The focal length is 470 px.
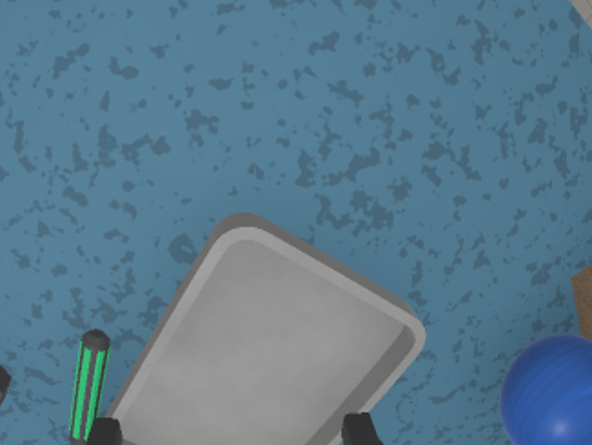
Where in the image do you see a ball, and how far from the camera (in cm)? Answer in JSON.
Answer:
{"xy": [560, 398], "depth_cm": 17.7}

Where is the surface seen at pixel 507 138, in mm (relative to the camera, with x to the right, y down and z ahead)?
(92, -38, 190)

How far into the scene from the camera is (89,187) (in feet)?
0.556

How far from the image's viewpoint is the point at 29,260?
174mm

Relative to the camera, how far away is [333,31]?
0.166 metres

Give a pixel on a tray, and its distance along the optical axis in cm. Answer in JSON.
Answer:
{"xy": [260, 365], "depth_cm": 20.3}

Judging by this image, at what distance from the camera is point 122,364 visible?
7.71 inches

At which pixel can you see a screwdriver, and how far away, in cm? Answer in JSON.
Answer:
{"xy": [88, 385], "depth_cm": 18.2}

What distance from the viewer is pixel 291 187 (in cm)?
18.2

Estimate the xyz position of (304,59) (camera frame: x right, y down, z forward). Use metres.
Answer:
(0.004, -0.060, 0.168)

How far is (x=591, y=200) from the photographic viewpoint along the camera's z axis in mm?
207

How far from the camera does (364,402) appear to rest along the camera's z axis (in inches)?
8.00

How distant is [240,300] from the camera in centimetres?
19.1
